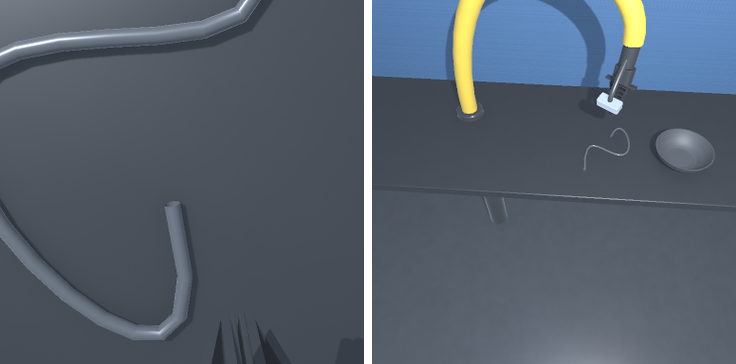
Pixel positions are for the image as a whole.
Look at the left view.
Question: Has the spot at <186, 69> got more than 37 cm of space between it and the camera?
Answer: No

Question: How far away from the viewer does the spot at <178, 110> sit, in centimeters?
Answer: 16.2 cm

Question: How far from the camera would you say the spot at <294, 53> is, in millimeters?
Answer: 156 mm

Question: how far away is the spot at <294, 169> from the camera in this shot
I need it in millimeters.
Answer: 168 mm

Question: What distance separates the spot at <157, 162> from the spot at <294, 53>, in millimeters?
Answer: 63 mm

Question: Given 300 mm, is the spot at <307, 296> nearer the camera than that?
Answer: Yes

